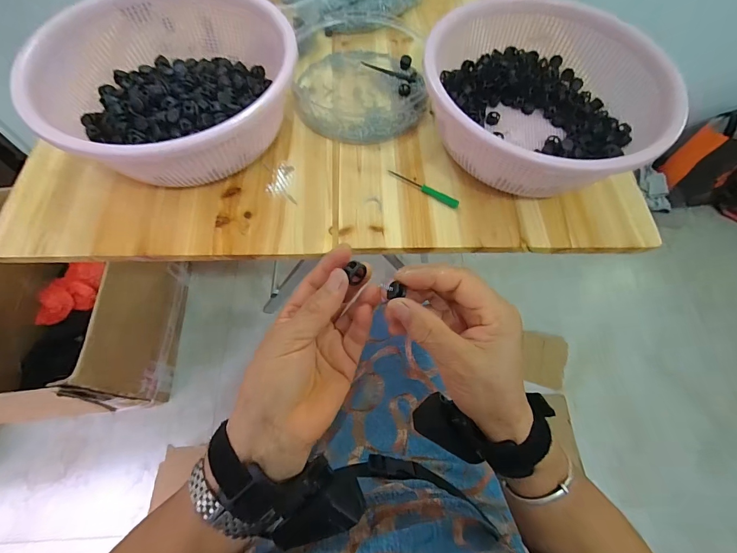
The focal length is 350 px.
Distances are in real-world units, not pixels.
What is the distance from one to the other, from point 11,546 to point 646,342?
196.8 centimetres

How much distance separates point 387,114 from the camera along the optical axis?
0.468 meters

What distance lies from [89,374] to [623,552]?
2.932 ft

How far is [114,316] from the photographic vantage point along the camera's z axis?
78.3 cm

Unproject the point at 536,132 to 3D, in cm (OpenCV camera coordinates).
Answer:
(23.0, -19.8, 46.8)

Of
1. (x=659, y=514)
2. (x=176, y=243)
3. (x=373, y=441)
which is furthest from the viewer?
(x=659, y=514)

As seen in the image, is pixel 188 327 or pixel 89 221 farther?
pixel 188 327

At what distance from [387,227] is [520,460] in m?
0.261

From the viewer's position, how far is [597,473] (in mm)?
1056

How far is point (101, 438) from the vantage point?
1.029 metres

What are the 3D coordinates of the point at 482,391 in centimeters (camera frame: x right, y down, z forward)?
(7.4, 7.3, 22.5)

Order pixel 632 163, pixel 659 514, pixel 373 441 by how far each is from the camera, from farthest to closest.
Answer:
pixel 659 514
pixel 373 441
pixel 632 163

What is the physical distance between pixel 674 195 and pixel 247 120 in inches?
62.34

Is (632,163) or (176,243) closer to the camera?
(632,163)

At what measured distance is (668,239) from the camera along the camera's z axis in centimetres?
129.2

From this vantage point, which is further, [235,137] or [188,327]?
[188,327]

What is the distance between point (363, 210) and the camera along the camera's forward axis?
418mm

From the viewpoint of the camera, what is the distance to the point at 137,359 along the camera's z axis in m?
0.877

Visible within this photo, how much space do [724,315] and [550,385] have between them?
0.747m

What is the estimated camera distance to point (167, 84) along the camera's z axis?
0.425 metres

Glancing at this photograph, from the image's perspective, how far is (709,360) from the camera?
1176 millimetres

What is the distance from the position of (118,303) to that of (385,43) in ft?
2.517

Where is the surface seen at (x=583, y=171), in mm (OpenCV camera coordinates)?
(214, -105, 339)
